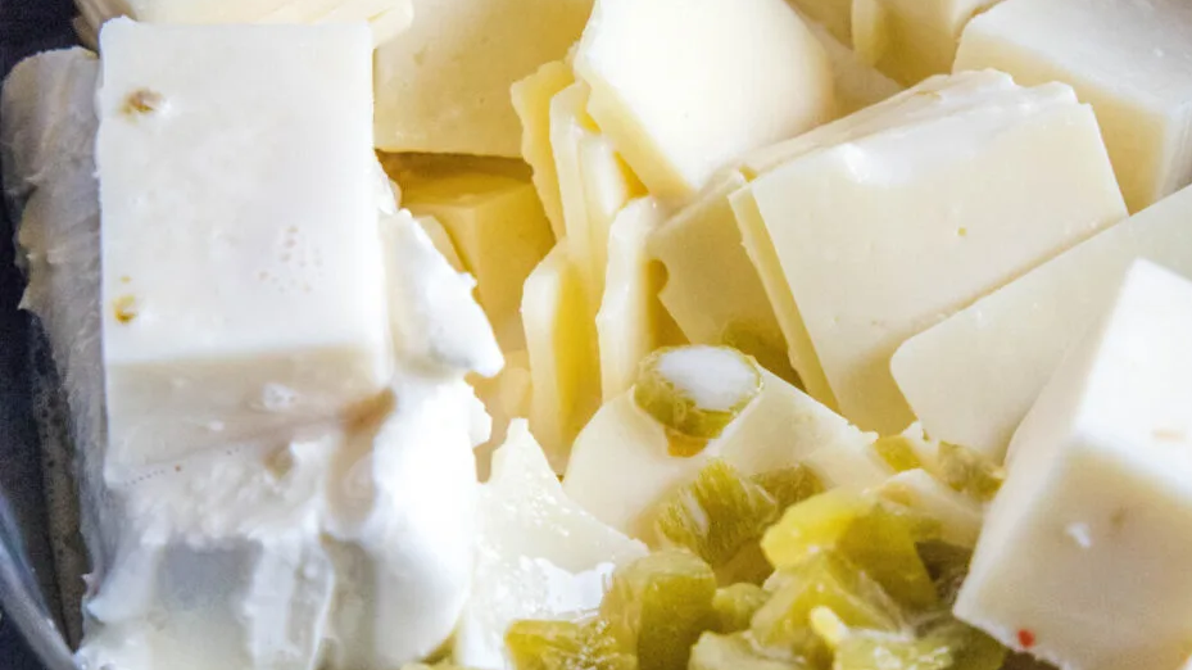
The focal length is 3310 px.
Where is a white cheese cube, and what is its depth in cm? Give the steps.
Location: (236, 232)
Edges: (227, 440), (245, 30)
Apparent size = sqrt((245 - 227)^2 + (440 - 30)^2) = 410 px
True size ≈ 4.2 cm
Distance from the camera = focal length * true size / apparent size = 3310 * 4.2 / 410 = 33.9 cm
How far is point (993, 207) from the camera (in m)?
0.376
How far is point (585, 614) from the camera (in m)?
0.354
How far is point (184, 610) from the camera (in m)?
0.333
